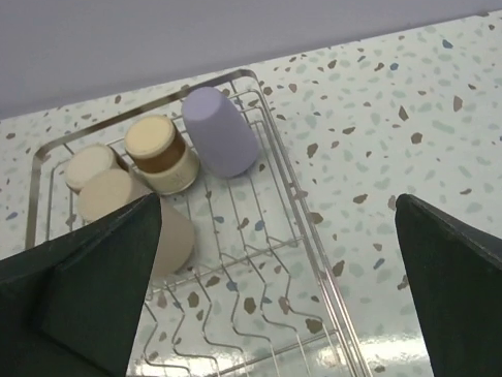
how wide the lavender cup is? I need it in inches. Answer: 2.6
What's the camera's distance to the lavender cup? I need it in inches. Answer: 19.3
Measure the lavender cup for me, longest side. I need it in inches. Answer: 4.7
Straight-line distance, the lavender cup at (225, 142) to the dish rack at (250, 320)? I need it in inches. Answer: 8.2
